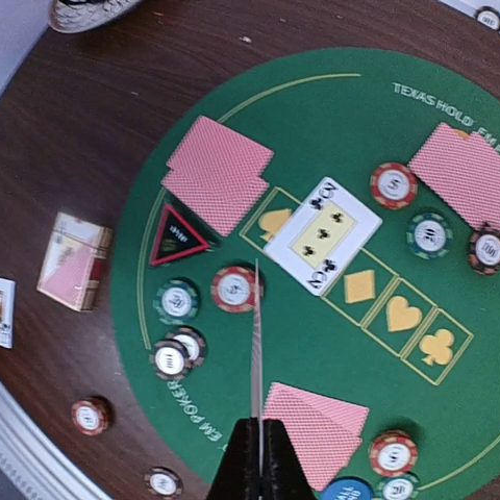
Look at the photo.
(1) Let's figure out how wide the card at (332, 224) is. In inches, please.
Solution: 3.5 in.
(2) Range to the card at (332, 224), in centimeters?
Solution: 30.3 cm.
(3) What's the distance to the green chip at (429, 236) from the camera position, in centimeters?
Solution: 27.5 cm.
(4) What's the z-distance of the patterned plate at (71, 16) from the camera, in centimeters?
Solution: 40.1 cm.
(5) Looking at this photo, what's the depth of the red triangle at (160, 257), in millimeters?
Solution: 321 mm.
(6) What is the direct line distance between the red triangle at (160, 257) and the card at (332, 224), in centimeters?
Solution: 15.9 cm.
